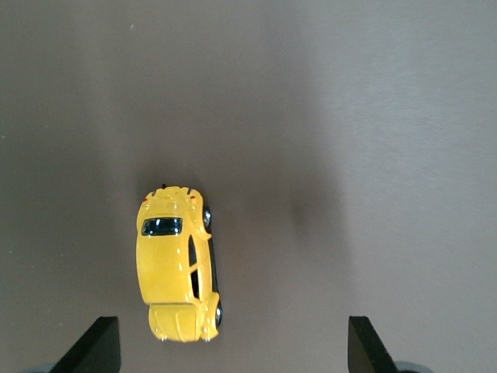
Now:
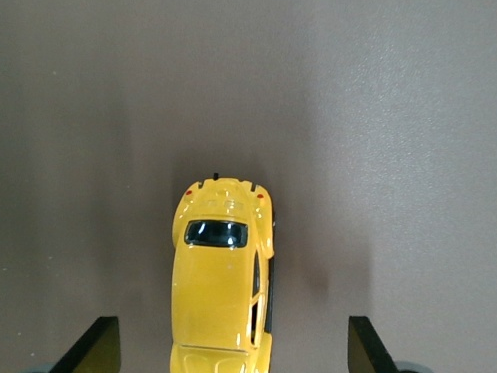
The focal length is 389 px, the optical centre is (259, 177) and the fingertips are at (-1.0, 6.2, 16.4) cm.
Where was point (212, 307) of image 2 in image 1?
[164, 275]
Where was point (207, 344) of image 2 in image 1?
[166, 301]
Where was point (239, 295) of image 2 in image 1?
[180, 266]
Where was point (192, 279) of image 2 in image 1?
[149, 258]
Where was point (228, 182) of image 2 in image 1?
[171, 189]
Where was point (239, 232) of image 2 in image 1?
[177, 224]
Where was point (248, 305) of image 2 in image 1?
[187, 272]
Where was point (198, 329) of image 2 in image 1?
[157, 291]
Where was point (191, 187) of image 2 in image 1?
[147, 195]
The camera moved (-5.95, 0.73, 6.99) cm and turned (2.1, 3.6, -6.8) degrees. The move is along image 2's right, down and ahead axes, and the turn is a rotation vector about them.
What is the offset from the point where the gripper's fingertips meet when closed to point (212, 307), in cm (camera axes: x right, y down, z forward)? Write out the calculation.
Same point in image 1: (164, 275)
Lens distortion: small
With the camera's turn undone = (164, 275) rotated by (-2.1, -3.6, 6.8) degrees = (124, 278)
Parallax in x = 124 − 212 = -88 px
Pixels from centre = 124 − 259 = -135 px
Depth = (focal length × move right − pixels from centre × move ahead) / parallax = (389 × (-5.95) − (-135) × 6.99) / (-88) = (-2314.55 − (-943.65)) / (-88) = -1370.9 / (-88) = 15.6 cm
Right of the camera = (x − centre x) × depth / focal length = (212 − 259) × 15.6 / 389 = -1.9 cm
Down from the camera = (y − centre y) × depth / focal length = (307 − 177) × 15.6 / 389 = 5.2 cm
From the fingertips = (right, down, depth) − fingertips = (-1.9, 5.2, 15.6) − (-1.0, 6.2, 16.4) = (-0.9, -1.0, -0.8) cm
Would closing now pinch that exact spot? maybe
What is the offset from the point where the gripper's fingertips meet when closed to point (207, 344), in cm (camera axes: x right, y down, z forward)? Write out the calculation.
Same point in image 1: (166, 301)
Lens distortion: small
With the camera's turn undone = (166, 301) rotated by (-2.1, -3.6, 6.8) degrees = (123, 306)
Parallax in x = 123 − 207 = -84 px
Pixels from centre = 123 − 259 = -136 px
Depth = (focal length × move right − pixels from centre × move ahead) / parallax = (389 × (-5.95) − (-136) × 6.99) / (-84) = (-2314.55 − (-950.64)) / (-84) = -1363.91 / (-84) = 16.2 cm
Right of the camera = (x − centre x) × depth / focal length = (207 − 259) × 16.2 / 389 = -2.2 cm
Down from the camera = (y − centre y) × depth / focal length = (344 − 177) × 16.2 / 389 = 7.0 cm
From the fingertips = (right, down, depth) − fingertips = (-2.2, 7.0, 16.2) − (-1.0, 6.2, 16.4) = (-1.2, 0.8, -0.2) cm
Would closing now pinch that exact spot? yes
